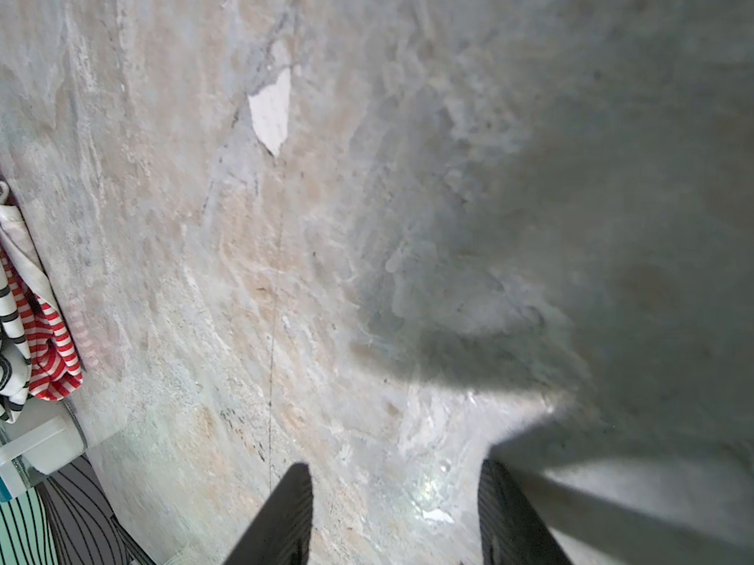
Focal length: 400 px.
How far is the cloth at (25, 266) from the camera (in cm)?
29.3
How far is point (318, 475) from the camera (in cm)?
14.8
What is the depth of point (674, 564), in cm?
7.4
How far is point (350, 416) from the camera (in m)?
0.12
